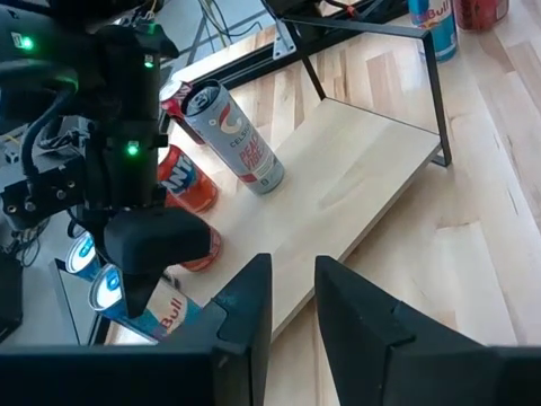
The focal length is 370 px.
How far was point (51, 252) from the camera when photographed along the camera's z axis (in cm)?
242.2

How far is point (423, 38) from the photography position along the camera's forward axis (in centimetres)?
32.0

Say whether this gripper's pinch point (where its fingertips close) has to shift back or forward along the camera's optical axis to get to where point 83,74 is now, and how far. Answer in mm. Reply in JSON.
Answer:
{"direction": "forward", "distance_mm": 103}

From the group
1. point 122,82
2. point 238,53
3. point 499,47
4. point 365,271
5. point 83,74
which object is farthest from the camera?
point 238,53

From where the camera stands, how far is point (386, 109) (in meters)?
0.537

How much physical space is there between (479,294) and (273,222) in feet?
0.770

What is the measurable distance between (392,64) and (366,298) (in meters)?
0.587

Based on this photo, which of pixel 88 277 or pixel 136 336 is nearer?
pixel 88 277

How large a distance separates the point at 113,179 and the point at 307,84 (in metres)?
0.489

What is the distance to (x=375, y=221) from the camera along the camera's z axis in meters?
0.405

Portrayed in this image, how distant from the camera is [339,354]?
81mm

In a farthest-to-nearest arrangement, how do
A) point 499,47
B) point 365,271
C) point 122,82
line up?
point 499,47 > point 365,271 > point 122,82

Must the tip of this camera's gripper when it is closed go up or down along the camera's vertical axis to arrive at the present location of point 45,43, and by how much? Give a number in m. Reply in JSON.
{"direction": "up", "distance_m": 0.104}

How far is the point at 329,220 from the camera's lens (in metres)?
0.425

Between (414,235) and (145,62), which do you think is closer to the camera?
(145,62)

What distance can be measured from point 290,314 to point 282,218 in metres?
0.124

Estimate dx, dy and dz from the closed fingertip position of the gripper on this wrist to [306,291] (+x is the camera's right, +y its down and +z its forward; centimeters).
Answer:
(3.1, 7.4, 28.1)

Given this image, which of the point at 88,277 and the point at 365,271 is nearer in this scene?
the point at 88,277

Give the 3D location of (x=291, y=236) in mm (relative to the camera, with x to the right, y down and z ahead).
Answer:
(25, 40, 439)

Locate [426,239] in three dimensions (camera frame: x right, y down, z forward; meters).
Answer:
(0.172, 0.040, 0.406)

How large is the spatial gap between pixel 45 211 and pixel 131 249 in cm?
6.8

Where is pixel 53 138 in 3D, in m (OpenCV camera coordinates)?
(-0.142, -0.042, 0.234)

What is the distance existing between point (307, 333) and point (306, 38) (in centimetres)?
53.4

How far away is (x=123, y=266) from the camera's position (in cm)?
21.4

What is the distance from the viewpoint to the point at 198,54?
3.000 metres

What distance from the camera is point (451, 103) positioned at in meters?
0.490

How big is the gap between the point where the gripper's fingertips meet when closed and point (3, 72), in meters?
0.168
